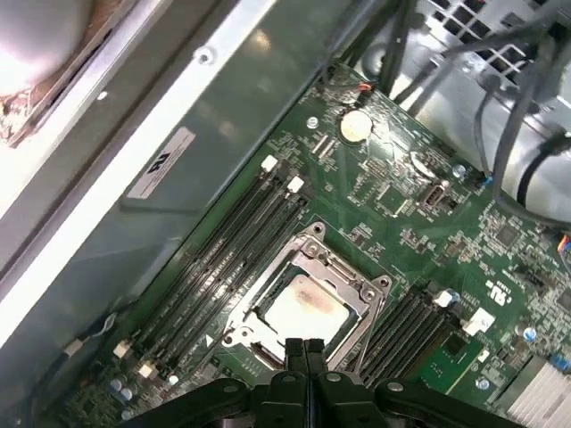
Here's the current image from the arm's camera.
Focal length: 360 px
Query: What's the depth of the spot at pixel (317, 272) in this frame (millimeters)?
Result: 224 mm.
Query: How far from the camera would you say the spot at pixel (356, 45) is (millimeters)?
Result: 244 mm.
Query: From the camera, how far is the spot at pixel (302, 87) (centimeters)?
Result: 22.4 cm.
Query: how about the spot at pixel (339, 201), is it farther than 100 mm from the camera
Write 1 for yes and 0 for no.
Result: 1
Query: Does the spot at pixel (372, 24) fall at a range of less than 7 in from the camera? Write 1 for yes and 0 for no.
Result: 0
